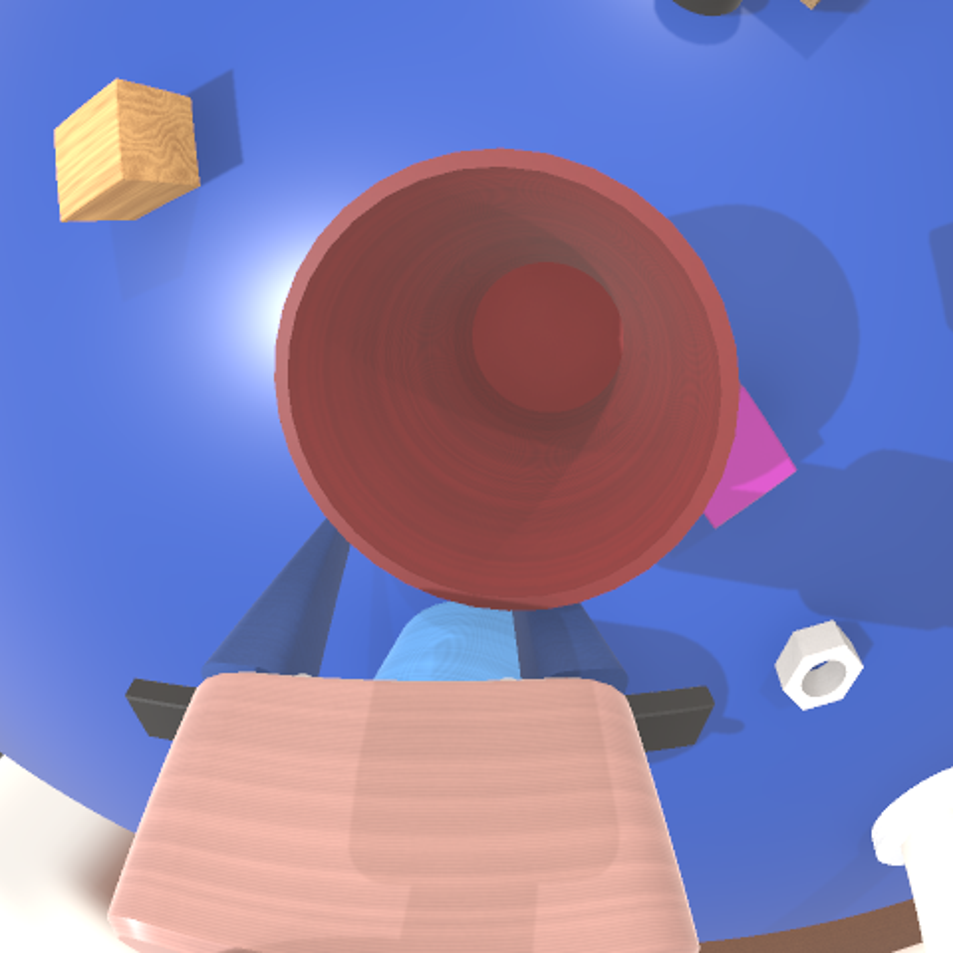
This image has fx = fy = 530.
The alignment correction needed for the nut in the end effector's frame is 17 centimeters right and 7 centimeters down.
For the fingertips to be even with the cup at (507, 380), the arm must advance 3 centimeters.
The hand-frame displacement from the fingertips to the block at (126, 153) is 11 centimeters left, 13 centimeters up and 4 centimeters forward.
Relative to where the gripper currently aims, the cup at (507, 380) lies 3 centimeters right and 4 centimeters up.
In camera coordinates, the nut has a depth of 18 centimeters.
